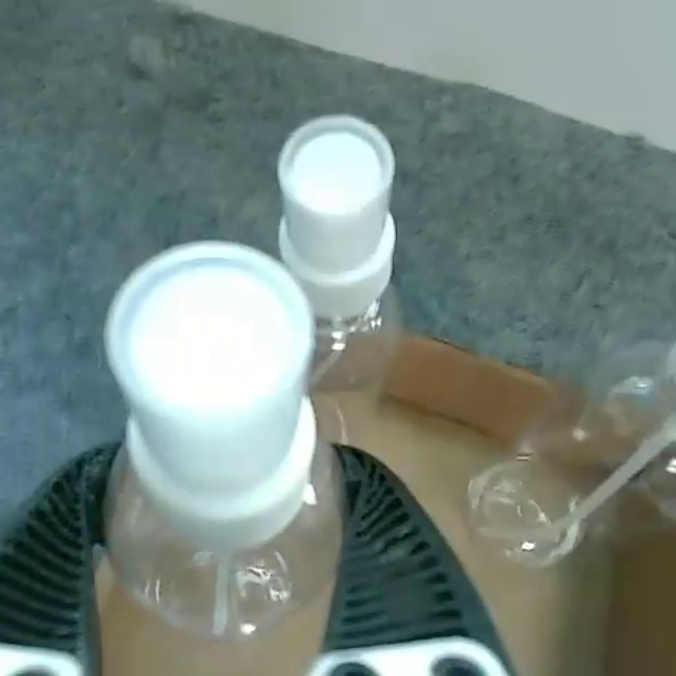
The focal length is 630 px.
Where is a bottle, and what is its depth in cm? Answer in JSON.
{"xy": [337, 161], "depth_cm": 10.0}
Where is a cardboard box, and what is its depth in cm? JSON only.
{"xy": [597, 613], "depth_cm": 20.0}
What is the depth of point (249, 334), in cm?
5.5
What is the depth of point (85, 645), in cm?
7.5
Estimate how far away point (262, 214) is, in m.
0.277
